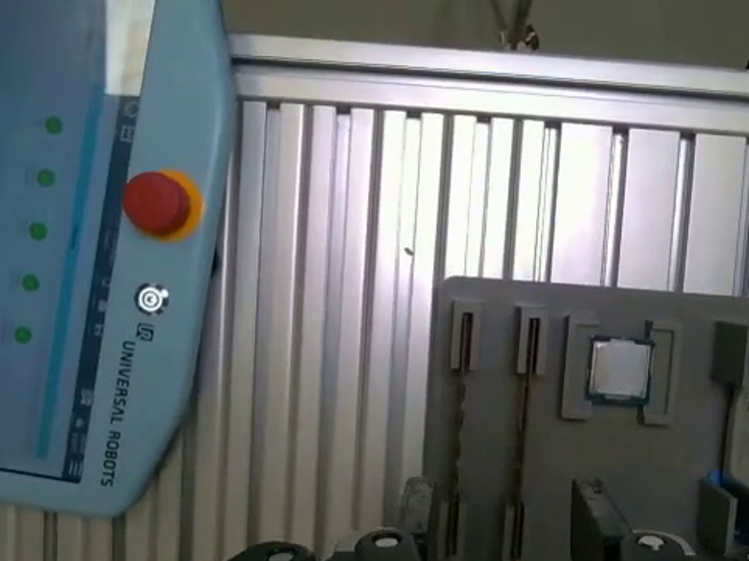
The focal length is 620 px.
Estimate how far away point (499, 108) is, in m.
0.348
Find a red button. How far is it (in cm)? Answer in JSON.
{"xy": [156, 199], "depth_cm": 29.4}
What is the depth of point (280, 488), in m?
0.360
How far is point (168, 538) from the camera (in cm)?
35.9
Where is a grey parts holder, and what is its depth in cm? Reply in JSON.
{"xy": [518, 425], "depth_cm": 35.2}
